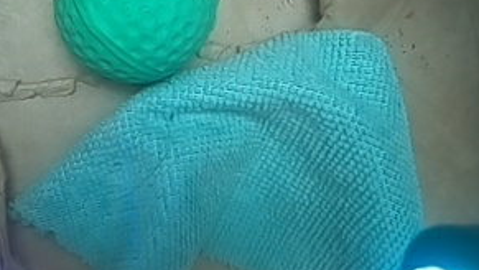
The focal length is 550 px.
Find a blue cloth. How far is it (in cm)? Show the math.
Location: (265, 162)
Opposite edges: (63, 161), (415, 171)
Apparent size = √((415 − 63)² + (171 − 161)²) = 352 px
Actual size ≈ 9.9 cm
Distance = focal length × actual size / apparent size = 550 × 9.9 / 352 = 15.5 cm
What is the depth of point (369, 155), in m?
0.148
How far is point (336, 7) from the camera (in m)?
0.163
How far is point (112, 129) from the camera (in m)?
0.147
